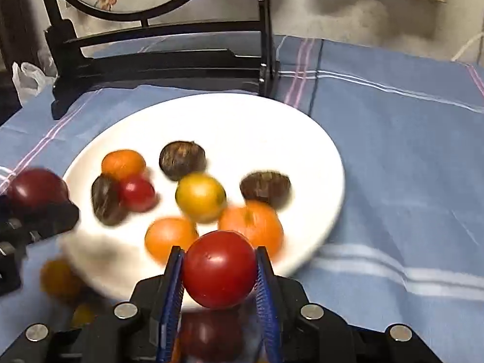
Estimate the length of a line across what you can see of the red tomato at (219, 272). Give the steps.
True size ~ 3.0 cm
Endpoints: (219, 230), (219, 309)
Size in pixels = 309 - 230 = 79 px
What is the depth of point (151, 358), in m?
0.062
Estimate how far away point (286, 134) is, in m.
0.296
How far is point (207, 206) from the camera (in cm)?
22.2
